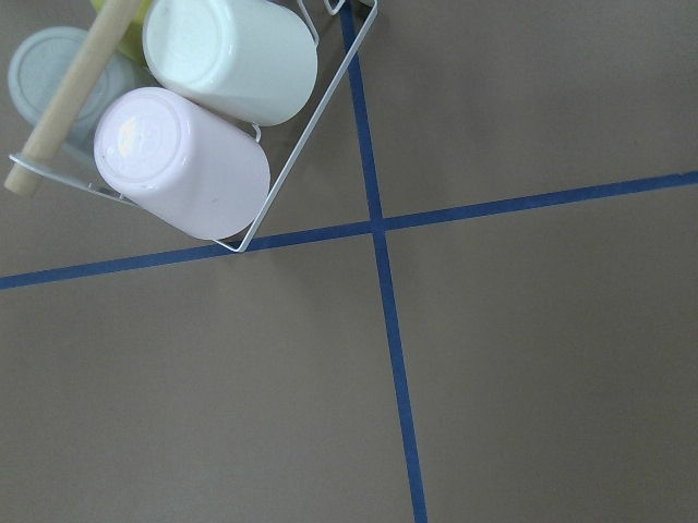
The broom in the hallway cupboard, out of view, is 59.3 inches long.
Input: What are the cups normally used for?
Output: Holding drinks
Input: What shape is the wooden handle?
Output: A long cylinder
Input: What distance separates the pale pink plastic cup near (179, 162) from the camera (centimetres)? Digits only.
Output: 25.0
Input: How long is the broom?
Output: 59.3 inches
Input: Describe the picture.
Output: Several pale cups sit in a white wire rack with a wooden handle, above a grey-brown surface marked with crossing blue lines.
